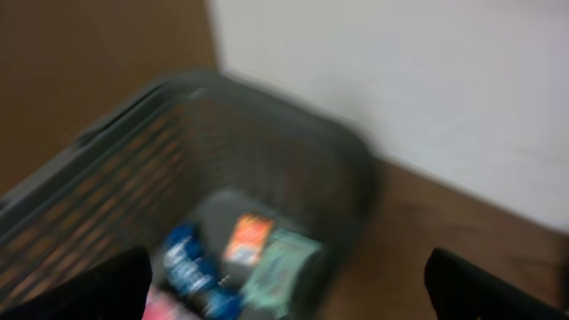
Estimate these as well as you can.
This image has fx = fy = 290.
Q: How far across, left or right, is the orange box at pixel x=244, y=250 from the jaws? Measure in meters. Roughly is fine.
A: 0.07 m to the left
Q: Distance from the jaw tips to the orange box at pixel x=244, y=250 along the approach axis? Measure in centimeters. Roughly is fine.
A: 28 cm
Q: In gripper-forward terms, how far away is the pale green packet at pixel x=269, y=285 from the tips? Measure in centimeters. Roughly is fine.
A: 23 cm
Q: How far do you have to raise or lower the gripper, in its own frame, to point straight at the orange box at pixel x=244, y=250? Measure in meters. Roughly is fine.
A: 0.26 m down
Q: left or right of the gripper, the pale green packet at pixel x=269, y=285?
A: left
